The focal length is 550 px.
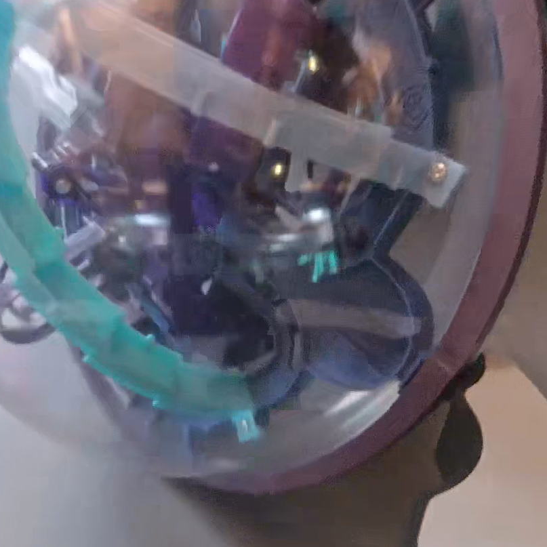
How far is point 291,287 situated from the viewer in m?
0.104

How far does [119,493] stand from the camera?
0.168 metres

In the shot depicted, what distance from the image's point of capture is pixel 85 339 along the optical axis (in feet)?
0.332

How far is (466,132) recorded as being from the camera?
104 millimetres

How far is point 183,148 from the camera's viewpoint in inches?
3.96

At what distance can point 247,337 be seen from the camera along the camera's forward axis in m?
0.105

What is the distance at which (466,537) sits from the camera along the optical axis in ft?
0.239
